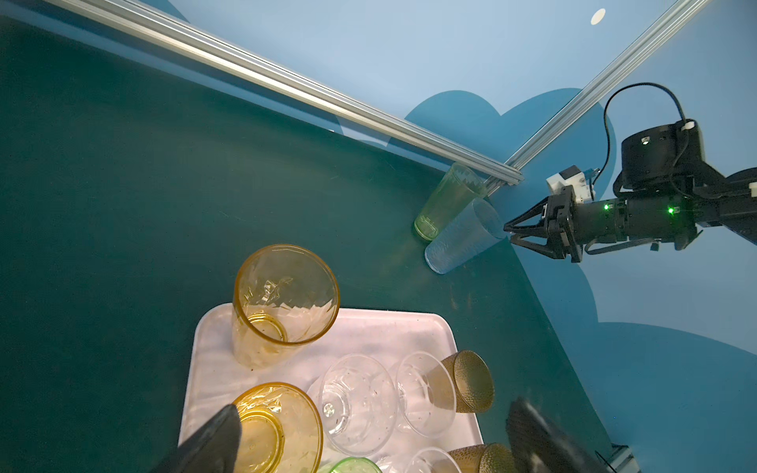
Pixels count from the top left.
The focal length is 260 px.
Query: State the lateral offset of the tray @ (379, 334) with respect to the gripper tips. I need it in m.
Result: 0.013 m to the right
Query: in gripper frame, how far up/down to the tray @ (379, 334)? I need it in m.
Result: 0.181 m down
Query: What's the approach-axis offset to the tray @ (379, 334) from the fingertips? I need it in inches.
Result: 9.6 in
